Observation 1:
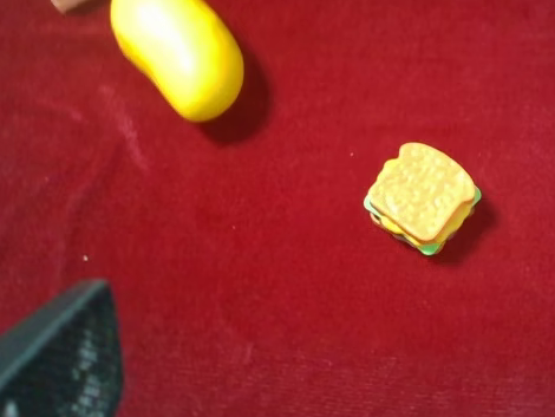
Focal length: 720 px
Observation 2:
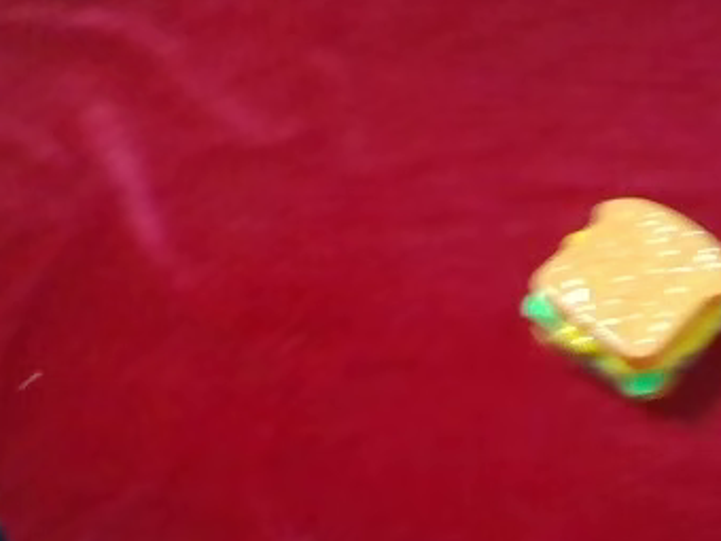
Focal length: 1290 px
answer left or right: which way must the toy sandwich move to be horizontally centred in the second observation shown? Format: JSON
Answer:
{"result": "left"}
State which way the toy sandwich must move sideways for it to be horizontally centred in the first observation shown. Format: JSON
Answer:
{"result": "left"}
